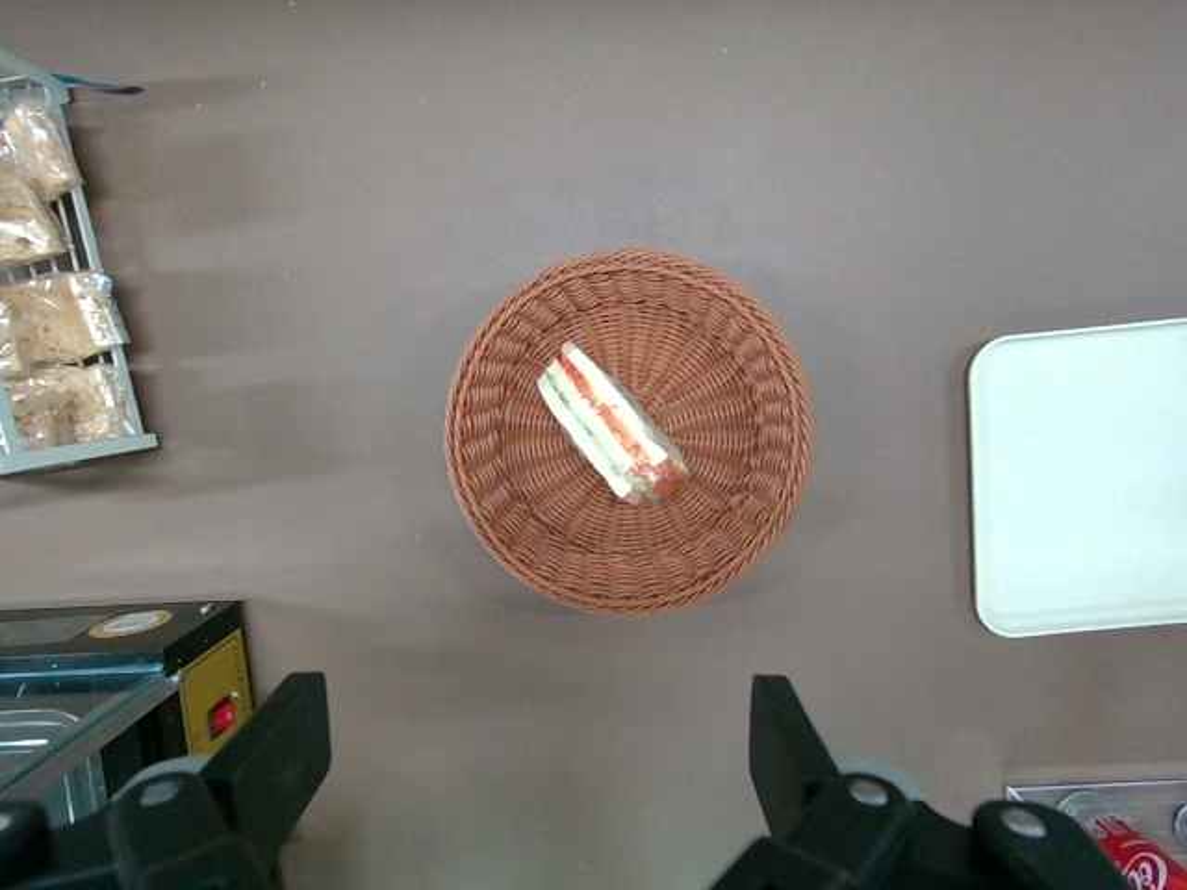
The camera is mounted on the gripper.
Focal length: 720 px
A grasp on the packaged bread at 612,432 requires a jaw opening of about 5 cm.
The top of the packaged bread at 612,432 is 13 cm above the table.
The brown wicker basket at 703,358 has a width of 29 cm.
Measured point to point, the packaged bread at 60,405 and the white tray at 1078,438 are 87 cm apart.
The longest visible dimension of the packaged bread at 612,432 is 14 cm.
